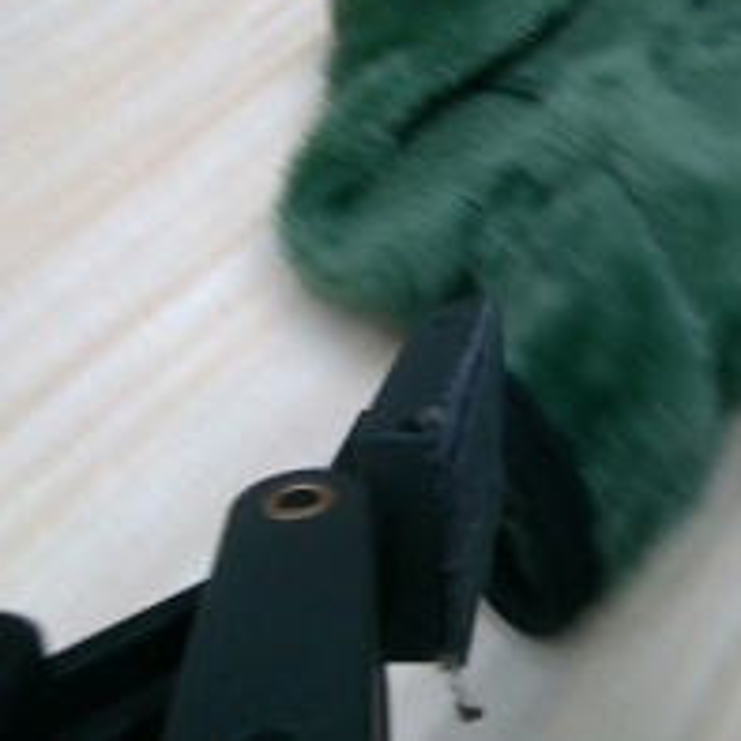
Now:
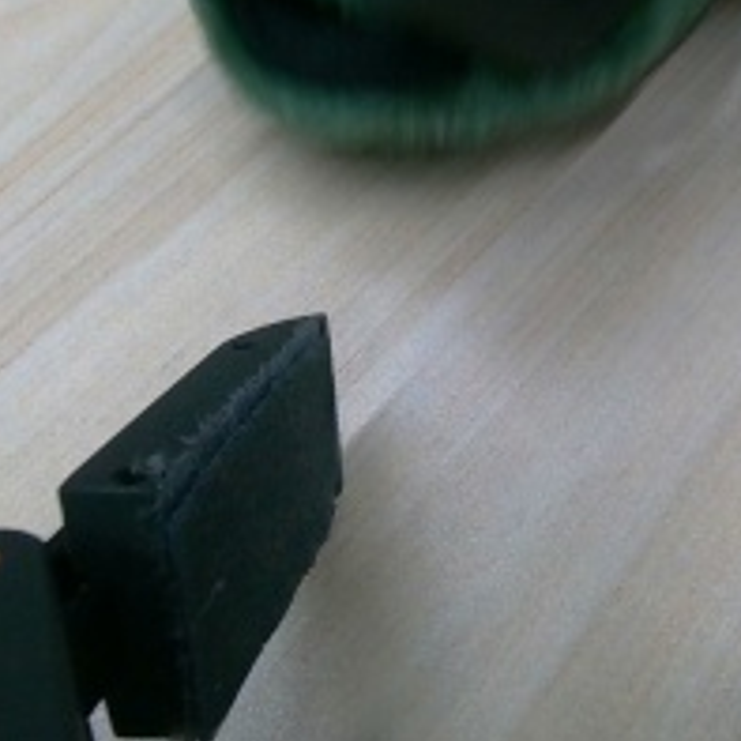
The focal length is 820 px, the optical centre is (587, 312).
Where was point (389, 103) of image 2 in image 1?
moved
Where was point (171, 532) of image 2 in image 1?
on the gripper
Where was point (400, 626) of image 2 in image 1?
out of view
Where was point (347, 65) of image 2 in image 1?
moved
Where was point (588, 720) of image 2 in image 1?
out of view
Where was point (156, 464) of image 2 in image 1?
on the gripper
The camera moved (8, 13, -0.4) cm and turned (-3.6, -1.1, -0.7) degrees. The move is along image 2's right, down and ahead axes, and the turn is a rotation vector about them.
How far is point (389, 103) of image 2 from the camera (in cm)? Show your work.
Same point in image 1: it moved, so can't triangulate
Depth by eye ~ 11.2 cm
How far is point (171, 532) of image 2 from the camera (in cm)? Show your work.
Same point in image 1: it moves with the camera, so can't triangulate
Depth by eye ~ 5.8 cm
